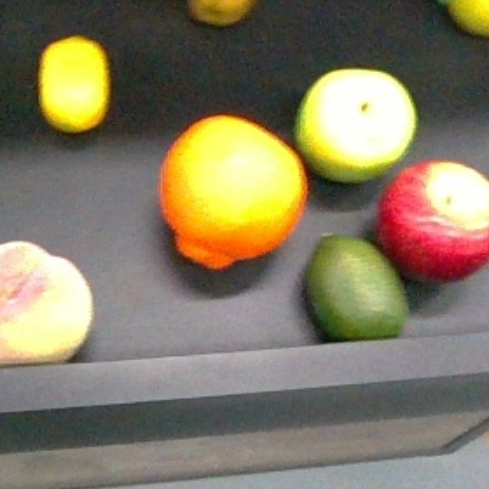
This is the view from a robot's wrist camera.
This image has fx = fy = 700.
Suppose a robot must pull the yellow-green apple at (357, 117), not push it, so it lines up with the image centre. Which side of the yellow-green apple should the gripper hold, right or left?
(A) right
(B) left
(B)
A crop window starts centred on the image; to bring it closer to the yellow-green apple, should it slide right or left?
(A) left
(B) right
(B)
